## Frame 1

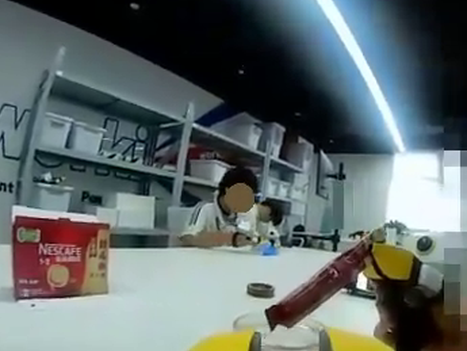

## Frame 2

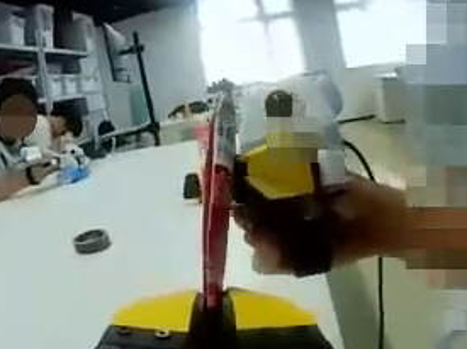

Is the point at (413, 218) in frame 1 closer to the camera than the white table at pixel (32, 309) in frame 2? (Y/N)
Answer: N
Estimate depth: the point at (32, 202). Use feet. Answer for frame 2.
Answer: 3.8 ft
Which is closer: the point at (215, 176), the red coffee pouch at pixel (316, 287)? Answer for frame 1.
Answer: the red coffee pouch at pixel (316, 287)
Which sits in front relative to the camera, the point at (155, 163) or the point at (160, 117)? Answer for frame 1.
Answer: the point at (160, 117)
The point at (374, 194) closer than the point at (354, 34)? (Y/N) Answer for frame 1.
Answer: N
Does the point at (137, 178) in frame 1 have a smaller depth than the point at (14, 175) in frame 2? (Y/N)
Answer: N
